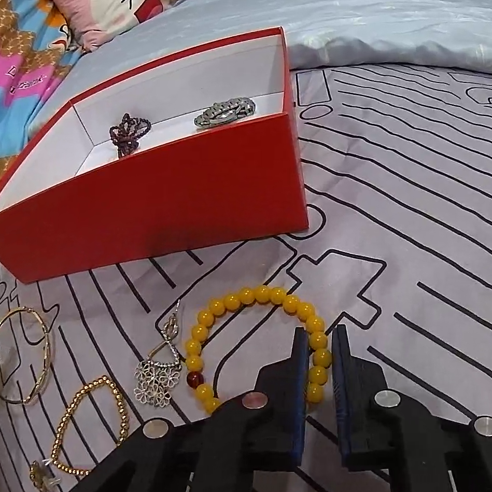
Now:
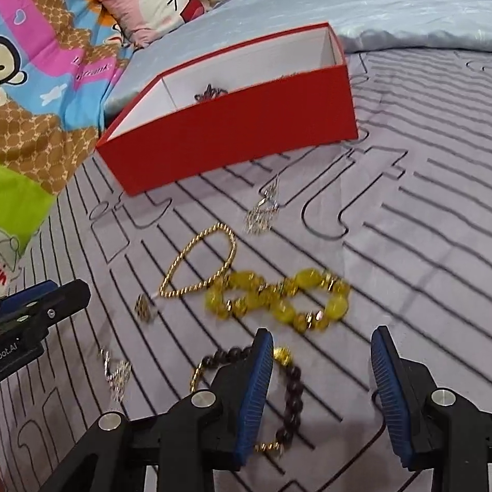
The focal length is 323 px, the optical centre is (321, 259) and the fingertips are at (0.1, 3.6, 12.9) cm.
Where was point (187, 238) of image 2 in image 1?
[73, 386]
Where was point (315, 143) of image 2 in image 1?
[241, 237]
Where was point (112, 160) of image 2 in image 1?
out of view
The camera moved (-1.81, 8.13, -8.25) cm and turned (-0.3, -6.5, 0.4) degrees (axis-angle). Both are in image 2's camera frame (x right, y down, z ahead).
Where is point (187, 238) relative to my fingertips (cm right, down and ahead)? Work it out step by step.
Match in image 1: (73, 386)
Lens distortion: too large to triangulate
Estimated depth ≈ 21.8 cm
Right of the camera ≈ -9.6 cm
Down from the camera ≈ -1.5 cm
Offset = (right, down, depth) − fingertips = (-9.6, -1.5, 21.8) − (0.1, 3.6, 12.9) = (-9.7, -5.1, 8.9) cm
Between the fingers? no
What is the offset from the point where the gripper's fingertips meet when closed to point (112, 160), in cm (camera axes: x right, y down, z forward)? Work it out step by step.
Match in image 1: out of view, so can't triangulate
Estimated depth ≈ 23.6 cm
Right of the camera ≈ -18.8 cm
Down from the camera ≈ -8.9 cm
Offset = (right, down, depth) − fingertips = (-18.8, -8.9, 23.6) − (0.1, 3.6, 12.9) = (-18.9, -12.5, 10.7) cm
Between the fingers? no
